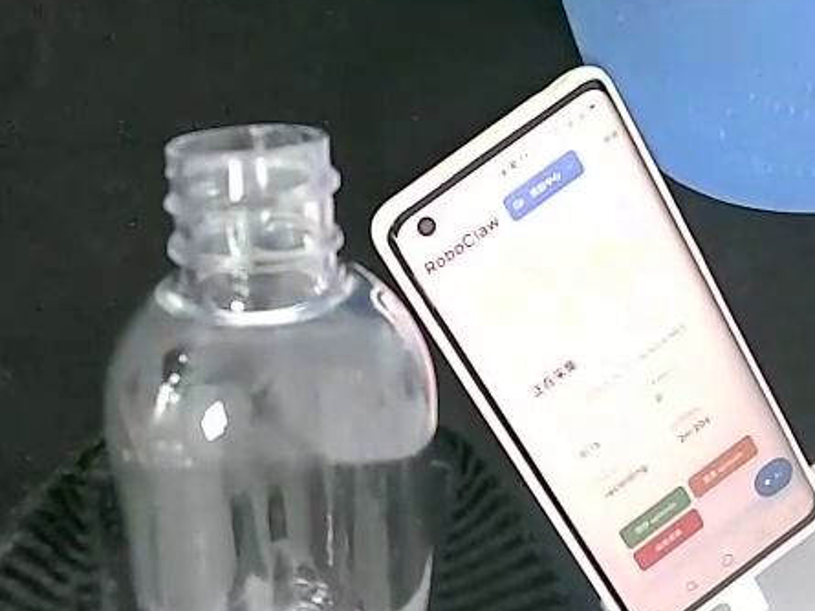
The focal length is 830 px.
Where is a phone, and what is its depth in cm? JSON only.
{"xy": [588, 357], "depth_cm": 23.2}
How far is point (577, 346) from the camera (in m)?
0.23
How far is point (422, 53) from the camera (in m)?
0.21
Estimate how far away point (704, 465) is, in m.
0.25
